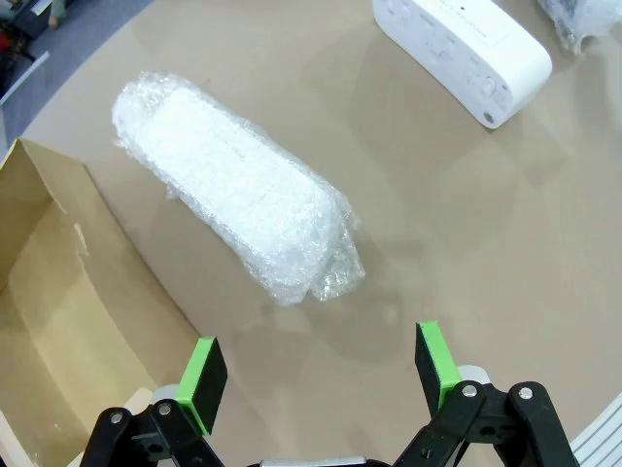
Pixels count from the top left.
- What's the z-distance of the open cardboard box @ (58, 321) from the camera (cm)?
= 28.0
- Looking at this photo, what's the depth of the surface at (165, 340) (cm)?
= 21.3
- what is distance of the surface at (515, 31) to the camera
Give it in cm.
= 17.3
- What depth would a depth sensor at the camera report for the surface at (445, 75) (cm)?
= 23.0
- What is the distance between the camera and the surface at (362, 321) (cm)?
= 24.1
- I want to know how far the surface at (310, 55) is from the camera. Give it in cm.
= 26.8
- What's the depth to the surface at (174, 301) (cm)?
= 26.4
